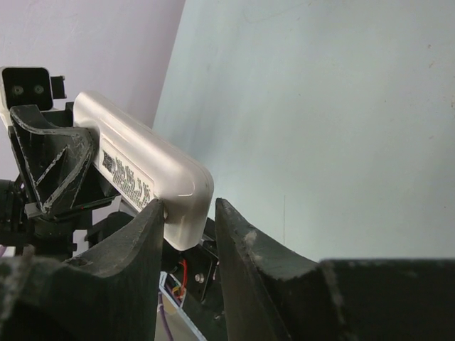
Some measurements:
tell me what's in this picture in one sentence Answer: black gripper fingers are in front of a white object with rounded corners and black mechanical parts around it, with a pale, plain surface behind.
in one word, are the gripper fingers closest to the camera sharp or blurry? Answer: blurry
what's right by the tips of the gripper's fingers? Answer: a white object with rounded corners
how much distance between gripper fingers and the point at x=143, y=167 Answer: 3.2 cm
